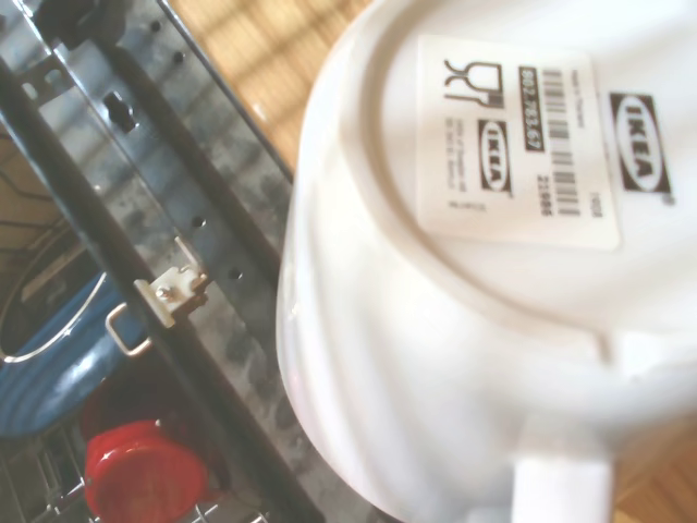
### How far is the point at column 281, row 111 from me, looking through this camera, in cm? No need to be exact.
around 24 cm

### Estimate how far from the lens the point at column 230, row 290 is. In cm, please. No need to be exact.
around 31 cm

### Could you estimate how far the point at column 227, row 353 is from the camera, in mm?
around 307 mm

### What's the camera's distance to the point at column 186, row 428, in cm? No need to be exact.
around 45 cm

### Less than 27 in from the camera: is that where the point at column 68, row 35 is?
yes

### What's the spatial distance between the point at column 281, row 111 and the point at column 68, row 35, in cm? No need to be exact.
around 14 cm

